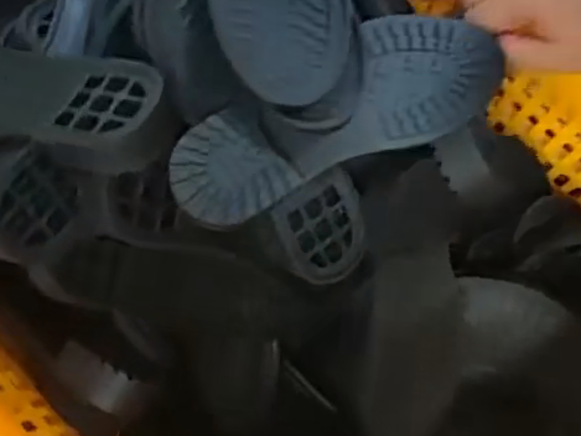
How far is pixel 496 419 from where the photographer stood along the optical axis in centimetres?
54.1

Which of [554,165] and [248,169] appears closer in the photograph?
[248,169]

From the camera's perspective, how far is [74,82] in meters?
0.378

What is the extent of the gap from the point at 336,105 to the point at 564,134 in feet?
0.734

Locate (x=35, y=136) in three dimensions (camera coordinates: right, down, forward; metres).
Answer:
(-0.131, -0.042, 0.359)

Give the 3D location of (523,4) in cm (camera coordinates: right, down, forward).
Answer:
(13.7, -12.6, 40.9)

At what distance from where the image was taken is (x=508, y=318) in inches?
19.51

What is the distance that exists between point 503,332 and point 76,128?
321 millimetres

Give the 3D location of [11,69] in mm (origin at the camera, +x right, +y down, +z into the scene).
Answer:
(-167, -89, 416)

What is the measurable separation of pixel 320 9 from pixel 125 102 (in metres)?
0.117

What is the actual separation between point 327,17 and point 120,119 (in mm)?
125

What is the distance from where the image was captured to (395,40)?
40.3cm

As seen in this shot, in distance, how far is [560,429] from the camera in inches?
20.93

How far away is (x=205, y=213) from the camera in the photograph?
0.367 meters

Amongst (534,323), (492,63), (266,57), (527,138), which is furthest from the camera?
(527,138)

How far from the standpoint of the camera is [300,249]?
434 mm

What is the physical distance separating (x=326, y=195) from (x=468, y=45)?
4.88 inches

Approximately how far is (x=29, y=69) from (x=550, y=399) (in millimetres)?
417

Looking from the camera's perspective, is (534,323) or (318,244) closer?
(318,244)

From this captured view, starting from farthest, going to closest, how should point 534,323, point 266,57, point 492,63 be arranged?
point 534,323 → point 492,63 → point 266,57

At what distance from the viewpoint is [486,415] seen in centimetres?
54.1

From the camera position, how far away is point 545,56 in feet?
1.352

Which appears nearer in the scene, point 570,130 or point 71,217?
point 71,217
